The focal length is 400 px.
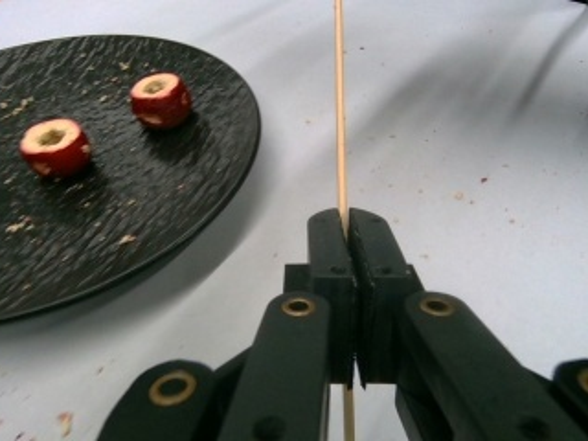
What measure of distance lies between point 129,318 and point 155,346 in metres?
0.017

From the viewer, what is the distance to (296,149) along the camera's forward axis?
0.225 meters

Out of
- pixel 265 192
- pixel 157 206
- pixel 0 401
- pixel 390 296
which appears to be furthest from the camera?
pixel 265 192

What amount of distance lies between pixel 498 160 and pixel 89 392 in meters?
0.222

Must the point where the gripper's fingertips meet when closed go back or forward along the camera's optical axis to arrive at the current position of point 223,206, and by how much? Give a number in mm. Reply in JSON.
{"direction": "forward", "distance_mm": 55}

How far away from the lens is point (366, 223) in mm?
99

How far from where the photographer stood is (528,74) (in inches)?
10.88

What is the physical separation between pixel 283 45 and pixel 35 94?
0.563ft

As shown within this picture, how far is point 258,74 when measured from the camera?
27.8 centimetres

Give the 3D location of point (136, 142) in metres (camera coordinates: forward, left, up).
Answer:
(0.216, 0.084, 0.042)

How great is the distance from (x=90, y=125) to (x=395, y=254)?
0.670ft

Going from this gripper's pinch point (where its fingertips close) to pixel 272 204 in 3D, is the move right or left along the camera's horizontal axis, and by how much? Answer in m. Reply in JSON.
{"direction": "left", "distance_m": 0.023}

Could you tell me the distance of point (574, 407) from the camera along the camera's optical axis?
53 mm

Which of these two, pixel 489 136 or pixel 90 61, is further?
pixel 90 61

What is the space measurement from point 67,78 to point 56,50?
0.081 feet

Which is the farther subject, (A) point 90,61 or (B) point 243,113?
(A) point 90,61

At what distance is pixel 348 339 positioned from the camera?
79 millimetres

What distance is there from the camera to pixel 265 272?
172mm

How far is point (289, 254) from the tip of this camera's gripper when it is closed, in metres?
0.068

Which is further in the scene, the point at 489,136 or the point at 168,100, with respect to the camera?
the point at 489,136

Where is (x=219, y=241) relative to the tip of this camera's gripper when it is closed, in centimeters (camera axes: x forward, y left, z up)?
(7.1, 4.6, -0.2)

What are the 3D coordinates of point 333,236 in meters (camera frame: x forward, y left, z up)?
(0.095, -0.009, -0.004)

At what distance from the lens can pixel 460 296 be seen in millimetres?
164

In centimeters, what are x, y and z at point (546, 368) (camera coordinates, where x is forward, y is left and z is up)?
(14.3, -9.2, -5.4)

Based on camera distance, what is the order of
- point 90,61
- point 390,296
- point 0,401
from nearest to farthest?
point 390,296, point 0,401, point 90,61

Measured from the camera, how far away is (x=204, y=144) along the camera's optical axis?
0.680 feet

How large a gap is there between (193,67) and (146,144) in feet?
0.212
